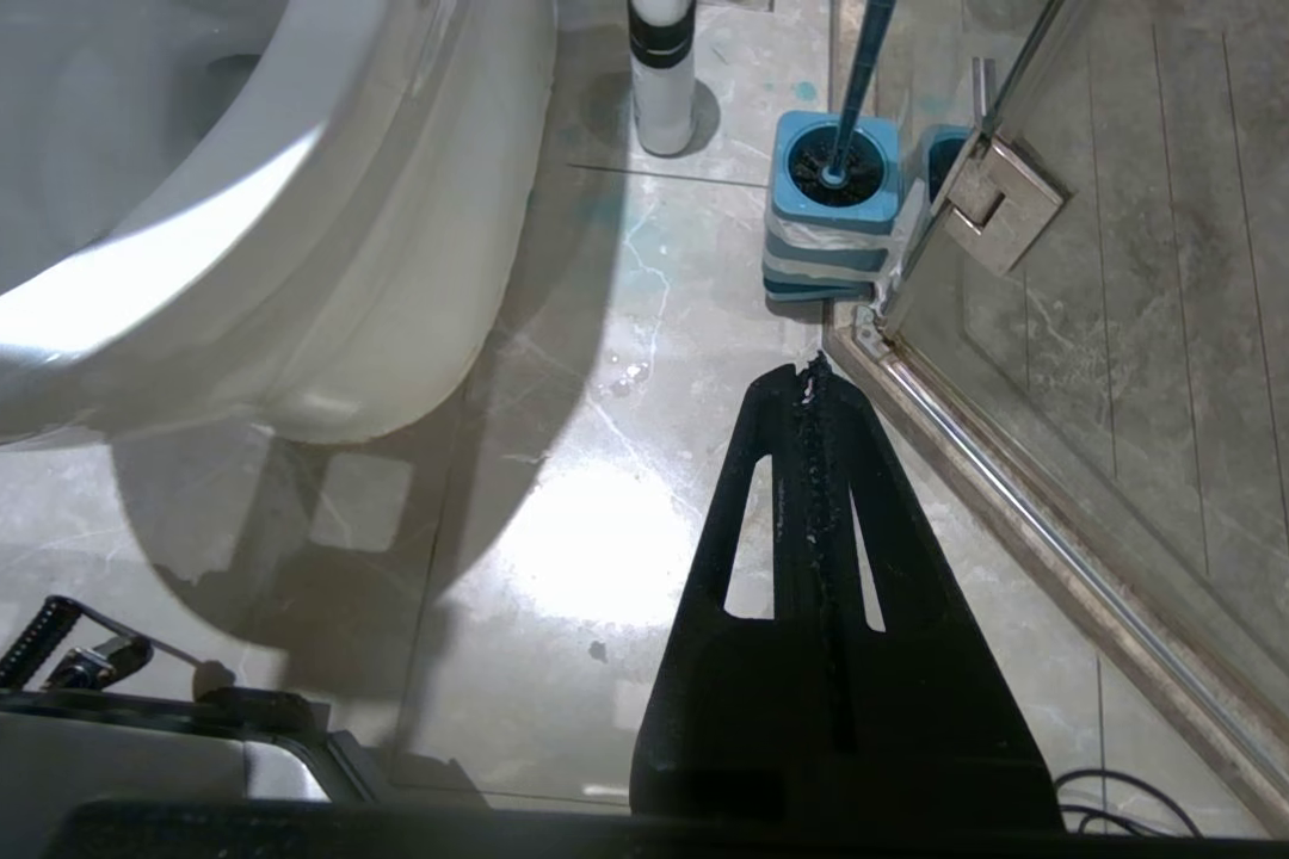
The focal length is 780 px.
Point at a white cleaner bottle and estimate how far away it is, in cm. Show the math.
Location: (664, 72)
Opposite edges: (631, 78), (695, 78)
Size in the image = 695 − 631 = 64 px
Real size ≈ 5.8 cm
Depth = focal length × real size ÷ size in the image = 780 × 5.8 ÷ 64 = 70.7 cm
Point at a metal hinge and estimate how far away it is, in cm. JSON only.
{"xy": [999, 197], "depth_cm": 49.5}
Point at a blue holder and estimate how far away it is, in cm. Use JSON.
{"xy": [832, 179], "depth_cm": 60.3}
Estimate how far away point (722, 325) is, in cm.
74.6
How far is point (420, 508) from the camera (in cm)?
67.5
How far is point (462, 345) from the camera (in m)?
0.712
